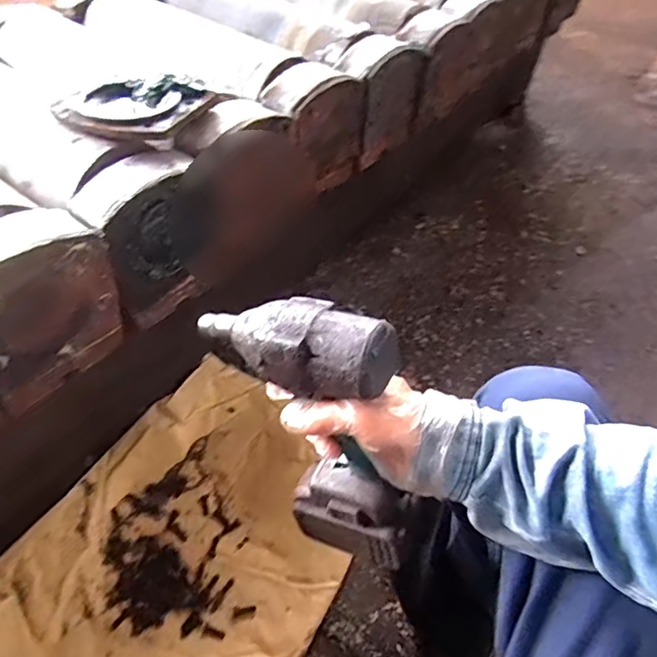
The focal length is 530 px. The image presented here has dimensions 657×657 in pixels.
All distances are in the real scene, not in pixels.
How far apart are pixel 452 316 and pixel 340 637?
2.252 feet

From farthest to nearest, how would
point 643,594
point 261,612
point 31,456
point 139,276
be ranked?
1. point 31,456
2. point 261,612
3. point 139,276
4. point 643,594

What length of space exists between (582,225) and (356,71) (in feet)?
3.087

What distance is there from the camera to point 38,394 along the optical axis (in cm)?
59.1

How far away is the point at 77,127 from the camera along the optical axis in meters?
0.608

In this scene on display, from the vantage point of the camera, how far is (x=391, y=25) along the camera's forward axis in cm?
100.8

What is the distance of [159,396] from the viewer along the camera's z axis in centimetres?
97.3

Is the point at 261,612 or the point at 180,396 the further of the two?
the point at 180,396

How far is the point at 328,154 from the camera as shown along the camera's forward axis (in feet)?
2.752

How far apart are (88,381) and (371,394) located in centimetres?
69.6

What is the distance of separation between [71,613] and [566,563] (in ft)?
2.137

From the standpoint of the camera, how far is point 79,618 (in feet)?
2.356

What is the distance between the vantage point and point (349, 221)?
138.0 centimetres

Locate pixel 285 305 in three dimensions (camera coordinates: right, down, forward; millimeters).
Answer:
(-31, -17, 387)

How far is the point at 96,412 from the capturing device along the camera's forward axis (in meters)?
0.904

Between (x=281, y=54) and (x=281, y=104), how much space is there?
131 millimetres

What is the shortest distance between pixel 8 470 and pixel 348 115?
765mm

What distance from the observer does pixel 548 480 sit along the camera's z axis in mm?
360

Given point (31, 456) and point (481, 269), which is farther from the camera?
point (481, 269)

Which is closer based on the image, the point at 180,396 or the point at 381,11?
the point at 180,396

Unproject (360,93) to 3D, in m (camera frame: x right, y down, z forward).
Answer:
(0.051, -0.373, 0.845)

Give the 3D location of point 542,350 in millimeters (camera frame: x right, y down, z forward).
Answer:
(470, 48, 1165)

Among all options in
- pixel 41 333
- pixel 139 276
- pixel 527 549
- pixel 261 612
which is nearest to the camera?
pixel 527 549
